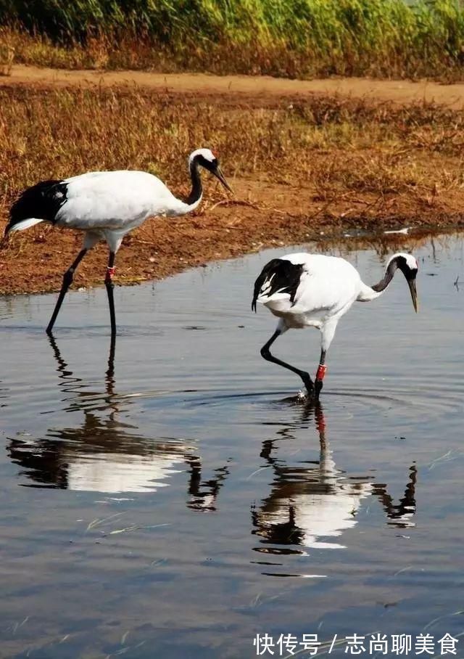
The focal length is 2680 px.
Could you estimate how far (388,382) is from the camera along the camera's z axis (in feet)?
48.2

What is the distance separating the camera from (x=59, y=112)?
96.9ft

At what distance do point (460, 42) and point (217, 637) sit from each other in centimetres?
3137

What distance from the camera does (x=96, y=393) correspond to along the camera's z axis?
47.4ft

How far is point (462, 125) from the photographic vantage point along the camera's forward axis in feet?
100

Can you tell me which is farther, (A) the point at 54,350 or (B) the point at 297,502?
(A) the point at 54,350

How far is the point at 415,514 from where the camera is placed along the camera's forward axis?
411 inches

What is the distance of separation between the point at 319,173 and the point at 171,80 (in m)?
11.6

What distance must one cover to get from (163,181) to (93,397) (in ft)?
34.4

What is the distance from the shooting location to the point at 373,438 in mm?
12750

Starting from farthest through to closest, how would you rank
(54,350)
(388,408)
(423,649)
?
(54,350)
(388,408)
(423,649)

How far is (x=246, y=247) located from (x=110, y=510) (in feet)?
39.9

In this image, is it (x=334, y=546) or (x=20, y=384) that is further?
(x=20, y=384)

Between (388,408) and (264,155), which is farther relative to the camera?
(264,155)

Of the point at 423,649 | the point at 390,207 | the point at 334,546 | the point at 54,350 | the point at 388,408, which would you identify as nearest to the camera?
the point at 423,649

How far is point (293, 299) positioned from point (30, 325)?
3985 millimetres

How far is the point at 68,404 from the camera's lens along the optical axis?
45.7ft

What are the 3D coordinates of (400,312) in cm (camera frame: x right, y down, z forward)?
(114, -12, 1816)

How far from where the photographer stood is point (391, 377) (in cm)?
1486

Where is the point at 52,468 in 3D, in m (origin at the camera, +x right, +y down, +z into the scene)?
(-0.78, 0.60, 11.63)

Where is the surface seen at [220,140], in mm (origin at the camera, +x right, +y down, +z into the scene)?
(-122, -1933, 27484)

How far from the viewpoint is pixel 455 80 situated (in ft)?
121

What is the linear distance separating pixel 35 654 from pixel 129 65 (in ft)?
104
